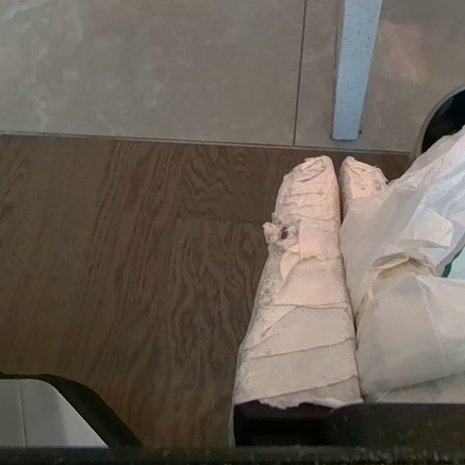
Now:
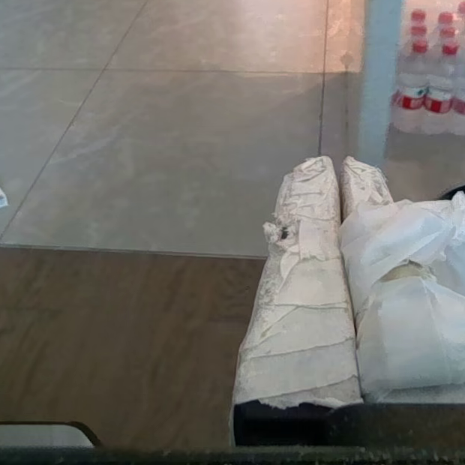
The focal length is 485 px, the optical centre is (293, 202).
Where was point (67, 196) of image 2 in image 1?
[8, 68]
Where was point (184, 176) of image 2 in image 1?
[143, 42]
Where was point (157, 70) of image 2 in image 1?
out of view
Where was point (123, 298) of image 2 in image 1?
[81, 192]
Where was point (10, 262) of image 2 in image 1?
out of view
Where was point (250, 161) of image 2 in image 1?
[222, 22]
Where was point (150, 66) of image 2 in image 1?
out of view
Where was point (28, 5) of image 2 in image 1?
out of view
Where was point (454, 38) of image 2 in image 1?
out of view
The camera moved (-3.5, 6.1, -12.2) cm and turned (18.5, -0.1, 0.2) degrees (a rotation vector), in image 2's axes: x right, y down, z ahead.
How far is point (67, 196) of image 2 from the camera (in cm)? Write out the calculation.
Same point in image 1: (8, 68)
Lens distortion: small
Corrected for the turn = (8, 68) rotated by (-18.5, 0.1, -0.2) degrees = (19, 229)
Shift in x = 19 - 67 = -48 px
Pixels from centre = 19 - 293 = -274 px
Depth = (focal length * move right - pixels from centre * move ahead) / shift = (485 * (-3.5) - (-274) * (-12.2)) / (-48) = (-1697.5 - 3342.8) / (-48) = -5040.3 / (-48) = 105.0 cm
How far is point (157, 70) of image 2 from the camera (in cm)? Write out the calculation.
Same point in image 1: out of view, so can't triangulate
Depth ≈ 137.4 cm
